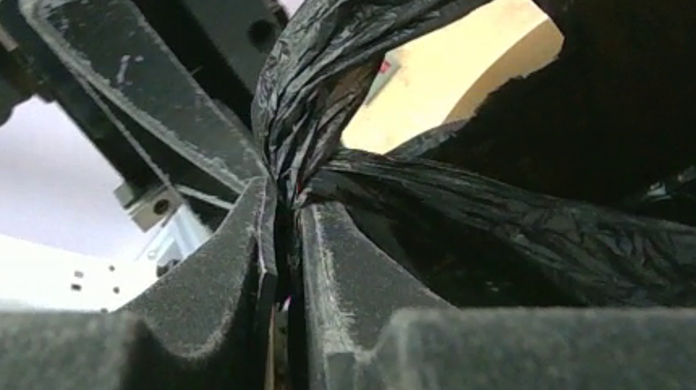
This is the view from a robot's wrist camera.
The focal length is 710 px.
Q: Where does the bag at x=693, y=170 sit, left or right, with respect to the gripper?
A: Right.
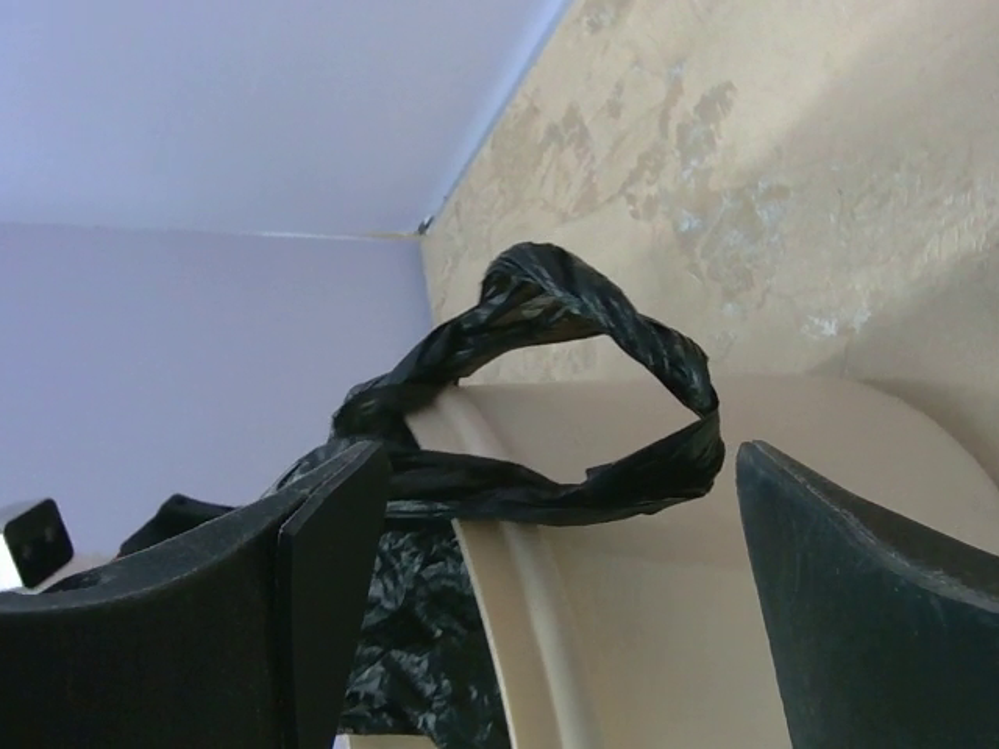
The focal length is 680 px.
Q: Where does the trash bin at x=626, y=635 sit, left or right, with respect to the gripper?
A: Right.
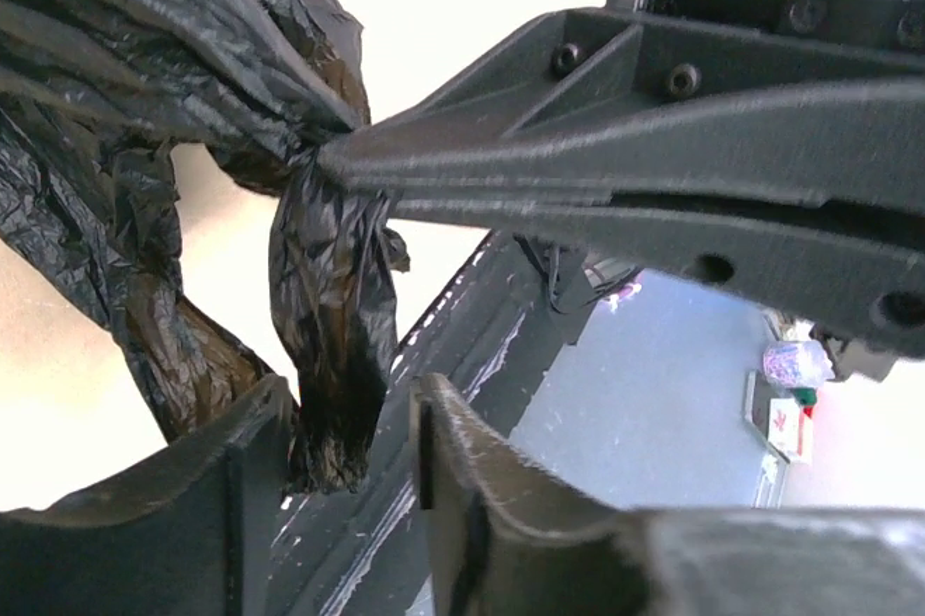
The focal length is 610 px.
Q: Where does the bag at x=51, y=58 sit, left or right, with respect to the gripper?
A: Left.
